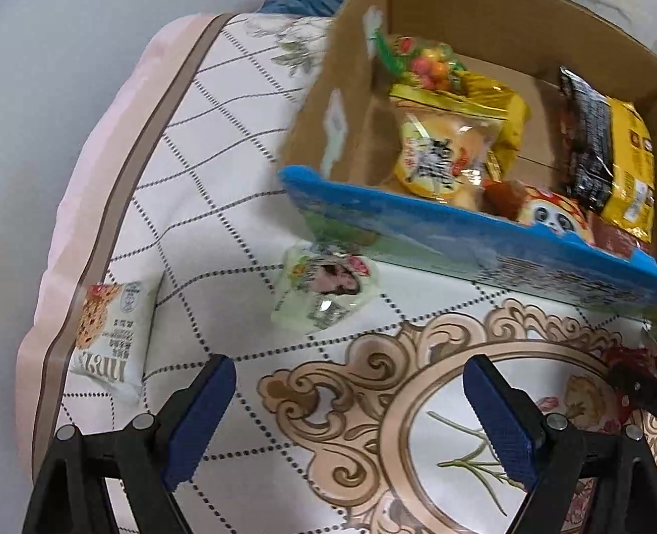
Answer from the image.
Input: Which one is closer up, the spot at (160, 56) or the spot at (463, 144)?
Output: the spot at (463, 144)
Input: Please tell me the depth of the spot at (139, 378) as seen from the camera. Give it in m.
Output: 0.162 m
Input: Depth estimate for the spot at (548, 200), please. Give it in m.
Output: 0.155 m
